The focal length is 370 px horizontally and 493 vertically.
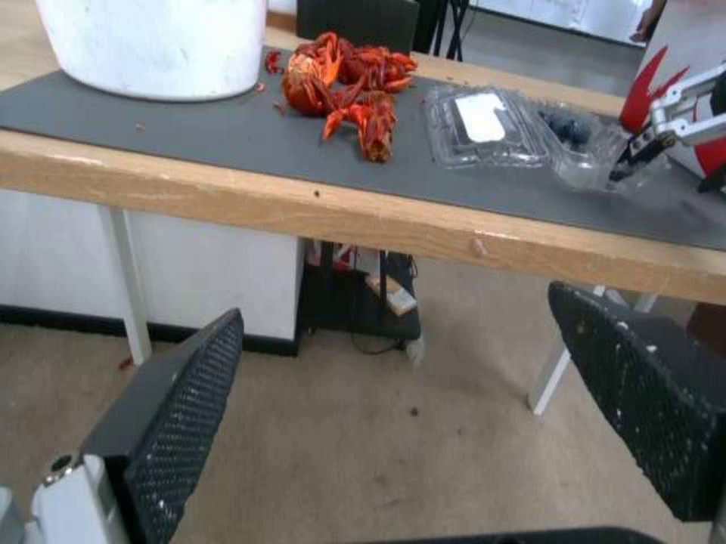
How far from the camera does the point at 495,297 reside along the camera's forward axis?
1645 mm

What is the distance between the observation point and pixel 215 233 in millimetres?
1036

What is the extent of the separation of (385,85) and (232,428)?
32.75 inches

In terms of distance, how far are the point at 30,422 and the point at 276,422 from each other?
2.070 ft

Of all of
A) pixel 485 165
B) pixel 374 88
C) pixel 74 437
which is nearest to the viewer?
pixel 485 165

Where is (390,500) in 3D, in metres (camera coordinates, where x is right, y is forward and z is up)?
(0.074, 0.956, -0.439)

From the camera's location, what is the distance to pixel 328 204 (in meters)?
0.254

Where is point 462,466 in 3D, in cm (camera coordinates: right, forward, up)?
(28.9, 106.0, -41.3)

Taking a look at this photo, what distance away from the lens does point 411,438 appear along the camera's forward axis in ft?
3.583

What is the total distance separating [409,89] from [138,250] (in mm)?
890

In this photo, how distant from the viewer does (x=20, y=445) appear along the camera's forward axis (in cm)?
90.9

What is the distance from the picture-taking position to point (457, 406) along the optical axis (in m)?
1.203

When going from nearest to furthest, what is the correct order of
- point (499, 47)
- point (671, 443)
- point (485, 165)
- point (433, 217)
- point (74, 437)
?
point (671, 443), point (433, 217), point (485, 165), point (74, 437), point (499, 47)

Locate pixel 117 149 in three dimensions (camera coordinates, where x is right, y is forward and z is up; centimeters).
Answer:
(-17.4, 25.8, 6.7)

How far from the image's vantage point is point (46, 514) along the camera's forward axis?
61 mm

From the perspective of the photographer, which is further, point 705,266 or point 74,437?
point 74,437

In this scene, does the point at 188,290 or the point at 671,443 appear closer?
the point at 671,443

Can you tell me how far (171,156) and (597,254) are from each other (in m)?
0.314

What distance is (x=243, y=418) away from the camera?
1.047 m

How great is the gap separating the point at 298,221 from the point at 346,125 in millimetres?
140

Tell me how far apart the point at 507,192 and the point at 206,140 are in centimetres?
25.0

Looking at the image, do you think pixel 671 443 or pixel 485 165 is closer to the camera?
pixel 671 443

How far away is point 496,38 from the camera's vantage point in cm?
283.9
